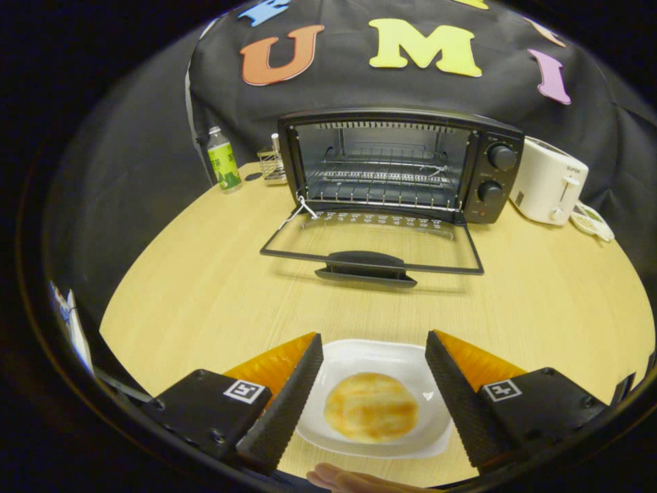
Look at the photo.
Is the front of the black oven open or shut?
Open

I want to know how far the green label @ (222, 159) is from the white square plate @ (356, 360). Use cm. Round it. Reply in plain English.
roughly 51 cm

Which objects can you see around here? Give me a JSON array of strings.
["toaster oven", "white toaster", "bottle", "white dish", "golden-brown food", "table", "colourful letters", "dark cloth", "gripper jaws"]

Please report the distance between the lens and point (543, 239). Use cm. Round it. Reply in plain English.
Point (543, 239) sits about 23 cm away.

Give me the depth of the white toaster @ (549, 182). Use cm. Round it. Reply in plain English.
20 cm, roughly.

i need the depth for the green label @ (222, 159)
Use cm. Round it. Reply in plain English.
The camera is 43 cm from the green label @ (222, 159).

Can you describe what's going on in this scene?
A two-jawed gripper is held over a pale wooden table, with a white dish holding a flat, golden-brown piece of food between its jaws. Behind it are a black countertop oven, a white appliance and a bottle. Colourful letters decorate the dark cloth in the background.

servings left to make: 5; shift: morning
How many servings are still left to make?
5 servings

